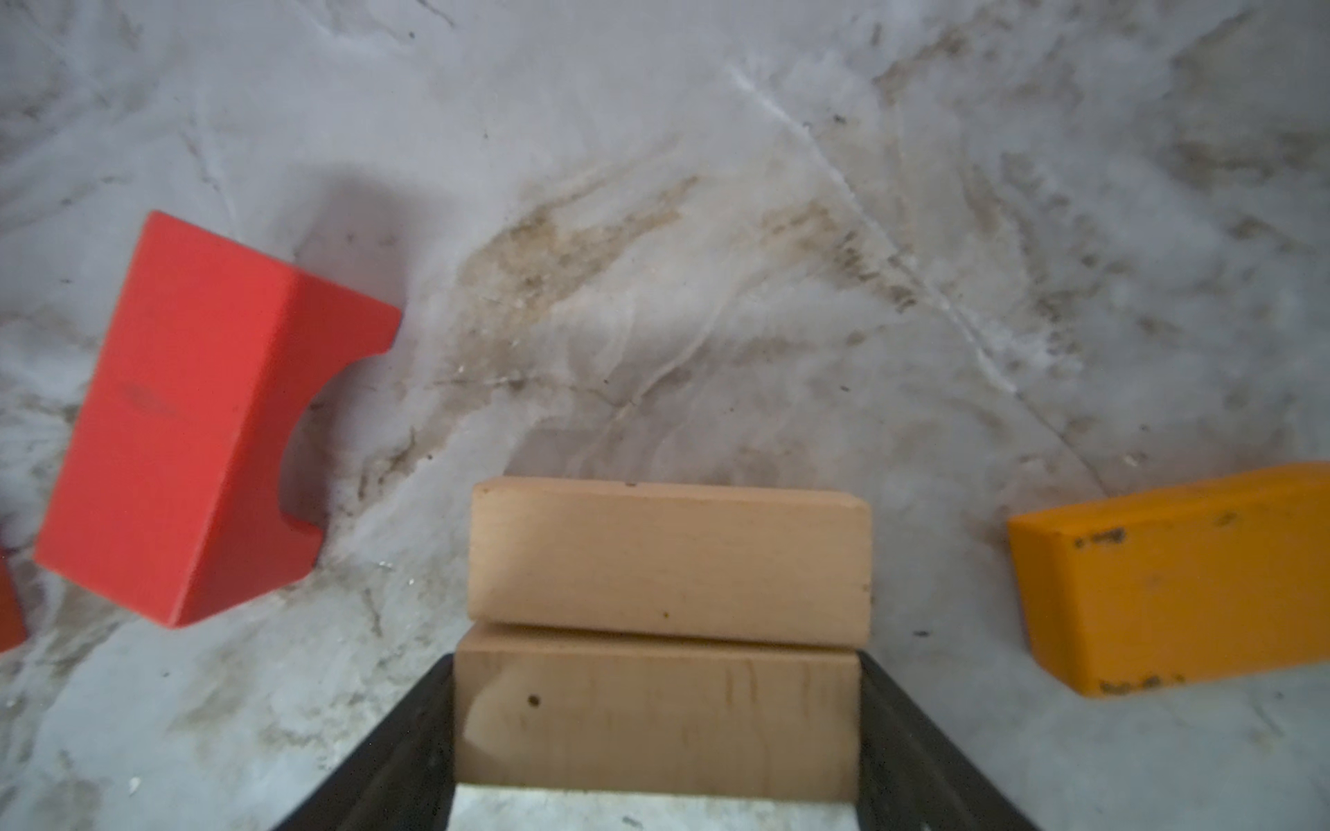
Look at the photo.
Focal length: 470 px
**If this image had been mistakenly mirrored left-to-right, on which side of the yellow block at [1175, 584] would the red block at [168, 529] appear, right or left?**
right

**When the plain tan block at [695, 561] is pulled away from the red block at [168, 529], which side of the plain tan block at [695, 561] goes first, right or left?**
right

